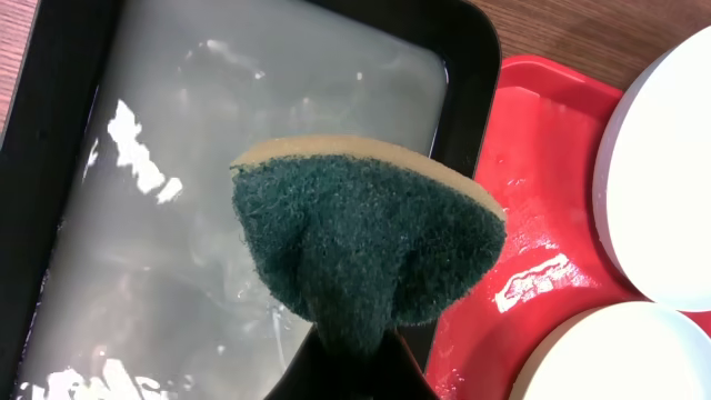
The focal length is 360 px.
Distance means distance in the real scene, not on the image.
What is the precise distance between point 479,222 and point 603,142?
0.200m

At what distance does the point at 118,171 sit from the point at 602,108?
0.285 metres

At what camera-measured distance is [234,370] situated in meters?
0.189

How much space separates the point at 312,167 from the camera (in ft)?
0.218

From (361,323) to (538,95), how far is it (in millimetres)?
214

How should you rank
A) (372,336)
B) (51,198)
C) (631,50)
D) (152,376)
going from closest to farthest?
1. (372,336)
2. (51,198)
3. (152,376)
4. (631,50)

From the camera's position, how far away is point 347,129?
0.199m

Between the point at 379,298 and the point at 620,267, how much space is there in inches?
8.77

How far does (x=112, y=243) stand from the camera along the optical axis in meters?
0.173

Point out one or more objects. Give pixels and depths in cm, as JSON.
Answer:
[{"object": "green-and-yellow sponge", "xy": [366, 246], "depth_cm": 6.9}]

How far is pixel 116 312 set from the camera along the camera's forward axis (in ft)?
0.573

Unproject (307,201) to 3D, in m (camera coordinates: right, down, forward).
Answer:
(-0.009, 0.000, 0.069)

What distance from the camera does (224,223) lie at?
0.186 meters

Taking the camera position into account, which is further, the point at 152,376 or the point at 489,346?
the point at 489,346

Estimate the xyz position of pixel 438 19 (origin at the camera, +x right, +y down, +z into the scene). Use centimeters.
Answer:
(4.2, -9.3, 18.3)

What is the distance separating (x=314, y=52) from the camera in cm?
19.3

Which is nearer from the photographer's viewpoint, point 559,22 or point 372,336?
point 372,336

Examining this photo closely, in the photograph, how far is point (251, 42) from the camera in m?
0.185
